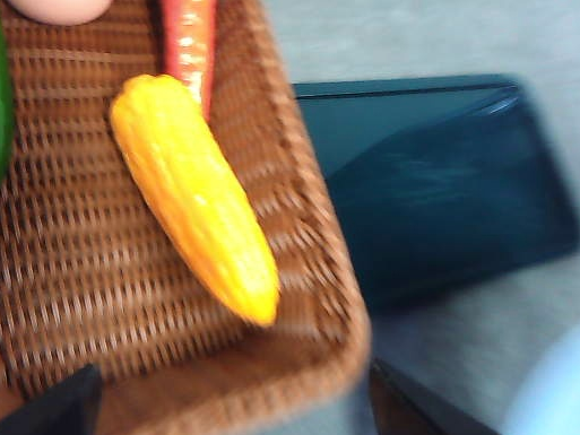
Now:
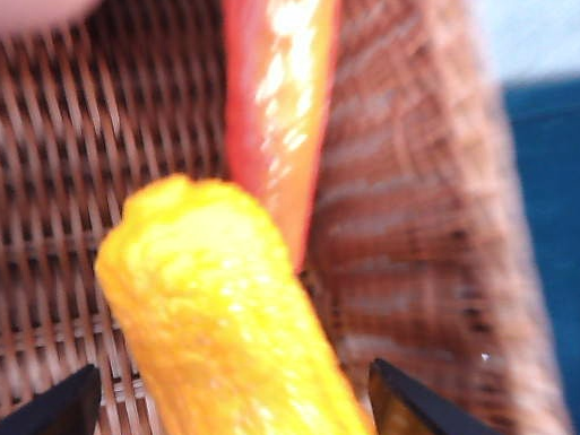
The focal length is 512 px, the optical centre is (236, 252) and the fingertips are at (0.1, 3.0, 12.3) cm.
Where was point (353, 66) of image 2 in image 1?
[221, 47]
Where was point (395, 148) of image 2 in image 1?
[242, 78]
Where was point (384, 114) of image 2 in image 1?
[236, 64]
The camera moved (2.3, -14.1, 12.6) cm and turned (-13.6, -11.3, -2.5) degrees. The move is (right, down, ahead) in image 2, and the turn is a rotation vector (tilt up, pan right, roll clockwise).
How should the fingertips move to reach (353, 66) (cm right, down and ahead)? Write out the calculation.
Match in image 1: (221, 47)
Lens distortion: small
Without the rotation = (221, 47) rotated by (13.6, 11.3, 2.5) degrees = (342, -116)
Shift in y = -116 - 66 = -182 px
Pixels from centre = -116 - 252 = -368 px
Depth = (focal length · move down - pixels from centre · move ahead) / shift = (512 · (-14.1) - (-368) · 12.6) / (-182) = (-7219.2 - (-4636.8)) / (-182) = -2582.4 / (-182) = 14.2 cm
Right of the camera = (x - centre x) · depth / focal length = (353 - 236) · 14.2 / 512 = 3.2 cm
Down from the camera = (y - centre y) · depth / focal length = (66 - 252) · 14.2 / 512 = -5.2 cm
Offset = (right, down, depth) - fingertips = (3.2, -5.2, 14.2) - (0.1, 3.0, 12.3) = (3.1, -8.2, 1.9) cm
Between the fingers? no
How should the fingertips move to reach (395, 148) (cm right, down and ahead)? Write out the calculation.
Match in image 1: (242, 78)
Lens distortion: small
Without the rotation = (242, 78) rotated by (13.6, 11.3, 2.5) degrees = (364, -77)
Shift in y = -77 - 148 = -225 px
Pixels from centre = -77 - 252 = -329 px
Depth = (focal length · move down - pixels from centre · move ahead) / shift = (512 · (-14.1) - (-329) · 12.6) / (-225) = (-7219.2 - (-4145.4)) / (-225) = -3073.8 / (-225) = 13.7 cm
Right of the camera = (x - centre x) · depth / focal length = (395 - 236) · 13.7 / 512 = 4.3 cm
Down from the camera = (y - centre y) · depth / focal length = (148 - 252) · 13.7 / 512 = -2.8 cm
Offset = (right, down, depth) - fingertips = (4.3, -2.8, 13.7) - (0.1, 3.0, 12.3) = (4.2, -5.8, 1.4) cm
Between the fingers? no
